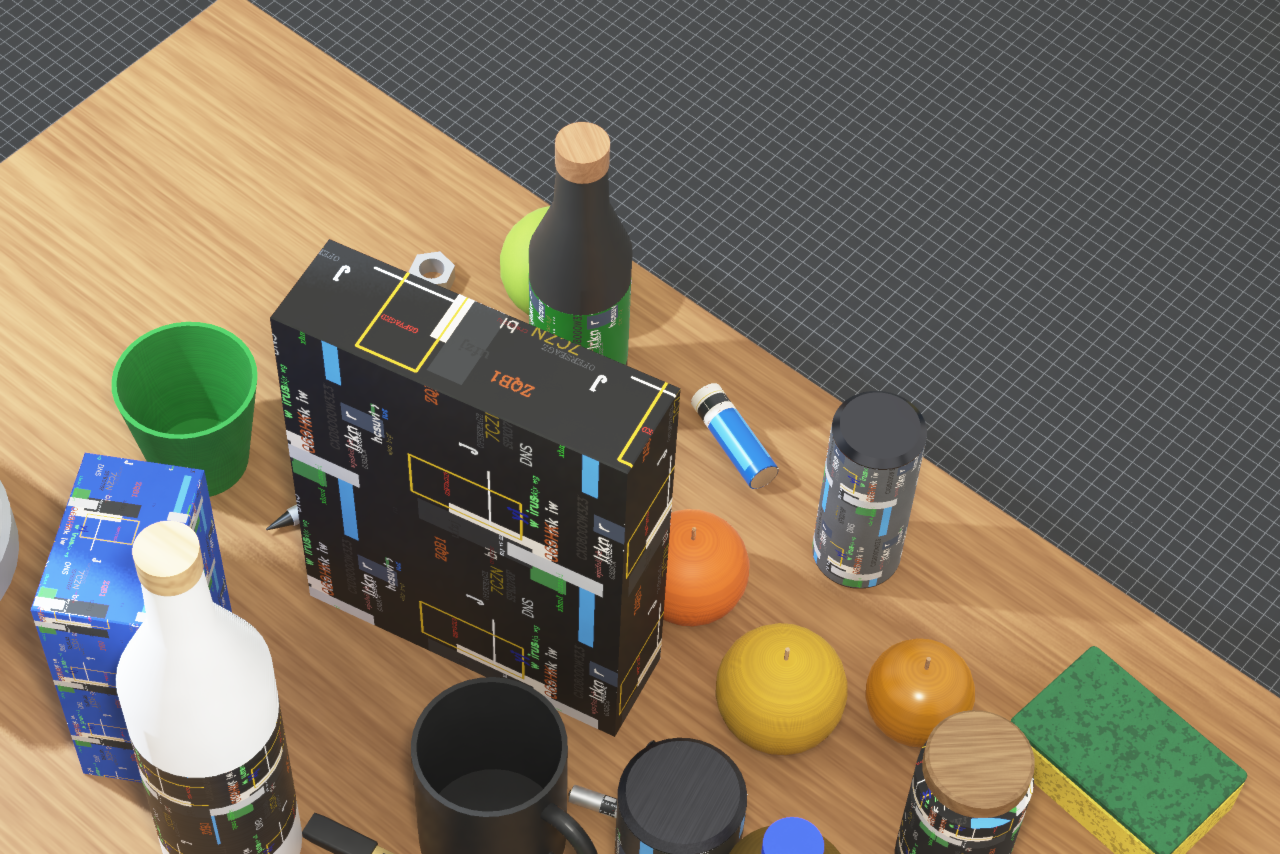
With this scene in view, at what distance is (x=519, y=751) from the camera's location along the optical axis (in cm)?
139.7

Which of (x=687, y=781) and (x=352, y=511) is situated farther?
(x=352, y=511)

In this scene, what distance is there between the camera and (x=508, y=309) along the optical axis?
1612 millimetres

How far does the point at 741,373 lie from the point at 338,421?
0.353 metres

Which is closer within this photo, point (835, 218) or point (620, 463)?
point (620, 463)

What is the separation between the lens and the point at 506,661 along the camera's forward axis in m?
1.430

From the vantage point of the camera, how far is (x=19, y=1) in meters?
2.687

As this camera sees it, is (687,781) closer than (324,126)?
Yes

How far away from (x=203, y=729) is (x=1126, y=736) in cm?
51.5

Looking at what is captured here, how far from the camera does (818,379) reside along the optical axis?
7.985ft

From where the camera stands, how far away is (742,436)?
153.5cm

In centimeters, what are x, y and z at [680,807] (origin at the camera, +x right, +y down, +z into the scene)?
(2.0, 19.2, 128.0)

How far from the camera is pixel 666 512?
1.331 metres

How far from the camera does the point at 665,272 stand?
2.503 m

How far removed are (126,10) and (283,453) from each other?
1.271 m

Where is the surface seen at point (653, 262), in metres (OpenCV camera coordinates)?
(0.013, -0.163, 2.510)

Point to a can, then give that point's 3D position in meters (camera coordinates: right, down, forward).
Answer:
(868, 488), at (0.127, 0.034, 1.409)

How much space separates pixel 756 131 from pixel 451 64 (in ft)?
1.077

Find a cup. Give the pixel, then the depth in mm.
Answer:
(190,399), 1539 mm
